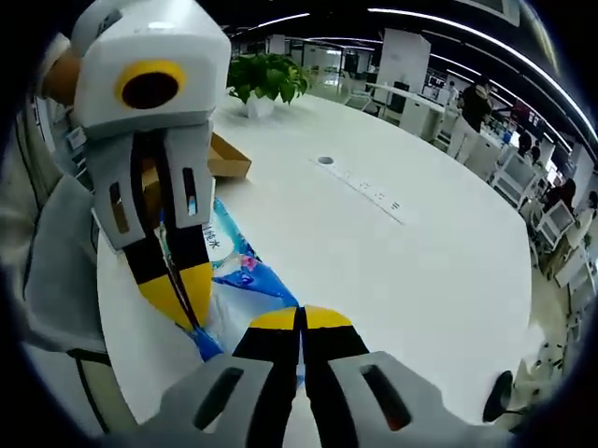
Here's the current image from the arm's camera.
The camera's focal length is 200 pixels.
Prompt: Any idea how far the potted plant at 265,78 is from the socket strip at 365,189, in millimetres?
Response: ~538 millimetres

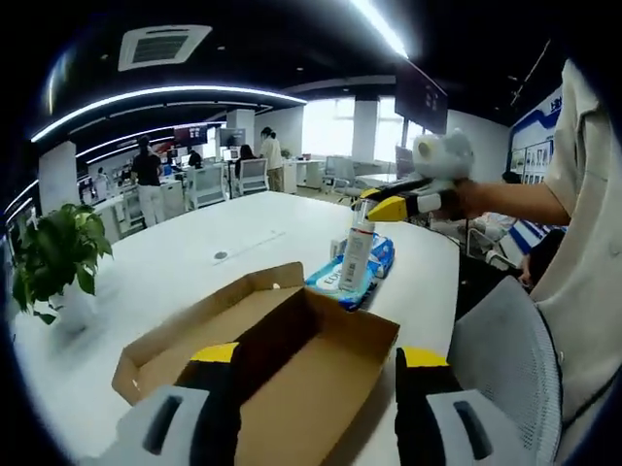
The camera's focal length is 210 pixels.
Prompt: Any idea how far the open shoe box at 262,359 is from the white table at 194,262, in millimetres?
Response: ~394 millimetres

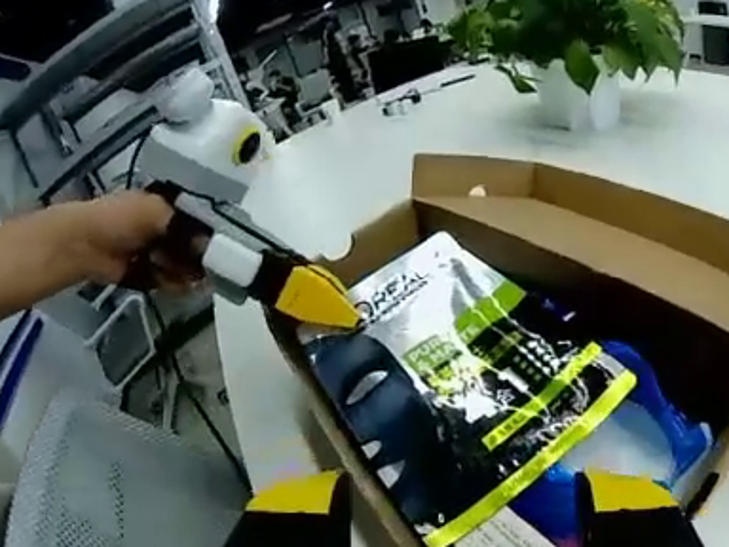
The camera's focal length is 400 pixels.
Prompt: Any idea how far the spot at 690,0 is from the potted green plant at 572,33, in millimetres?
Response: ~5188 millimetres

